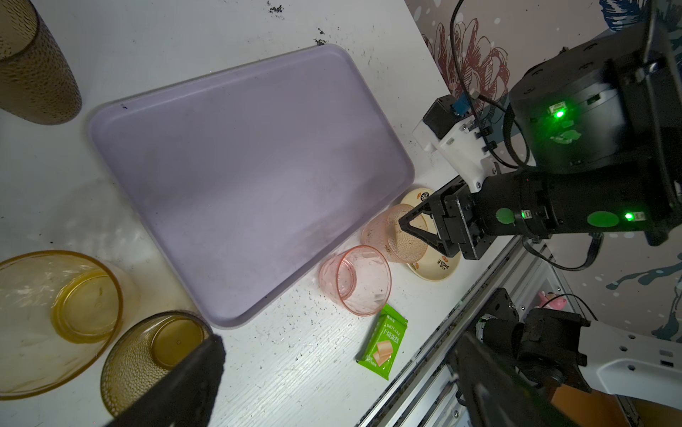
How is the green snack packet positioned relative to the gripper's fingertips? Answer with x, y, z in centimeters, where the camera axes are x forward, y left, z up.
(25.2, -7.6, -10.7)

